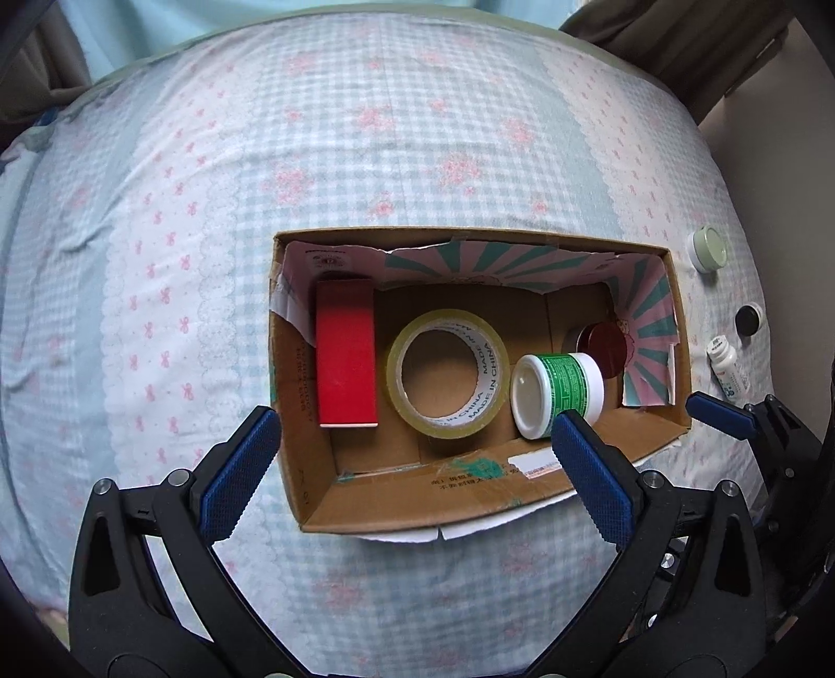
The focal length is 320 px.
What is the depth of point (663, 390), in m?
0.220
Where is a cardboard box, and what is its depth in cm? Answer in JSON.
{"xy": [349, 481], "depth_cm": 21.1}
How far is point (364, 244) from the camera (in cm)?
18.1
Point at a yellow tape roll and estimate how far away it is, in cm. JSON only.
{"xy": [482, 340], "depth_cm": 23.7}
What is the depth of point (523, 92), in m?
0.332
